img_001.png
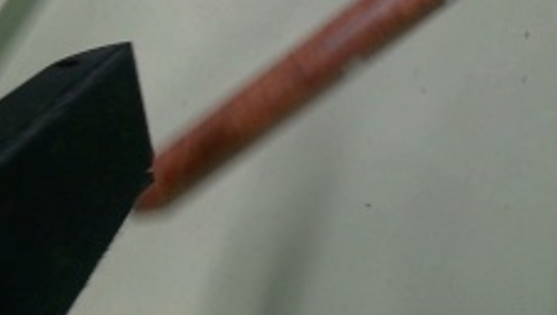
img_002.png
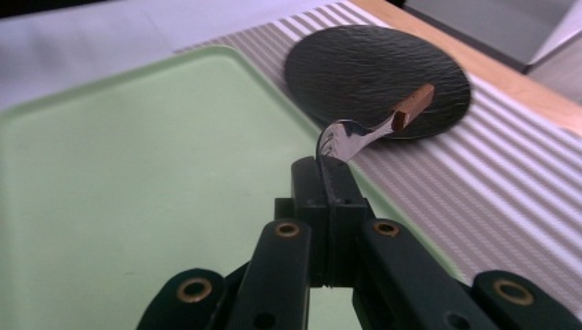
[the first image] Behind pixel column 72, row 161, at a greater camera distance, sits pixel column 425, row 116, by twelve centimetres.
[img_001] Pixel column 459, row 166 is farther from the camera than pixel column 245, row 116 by eight centimetres.
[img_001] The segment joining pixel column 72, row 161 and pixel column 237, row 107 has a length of five centimetres.
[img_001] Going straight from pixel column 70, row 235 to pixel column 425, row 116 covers fifteen centimetres.
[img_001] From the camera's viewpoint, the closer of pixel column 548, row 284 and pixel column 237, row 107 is pixel column 237, row 107.
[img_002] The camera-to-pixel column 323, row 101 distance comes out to thirty-two centimetres.
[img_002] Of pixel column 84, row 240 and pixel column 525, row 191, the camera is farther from pixel column 525, row 191.
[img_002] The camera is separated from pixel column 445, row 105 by thirty-two centimetres.
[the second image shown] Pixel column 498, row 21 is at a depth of one hundred eight centimetres.
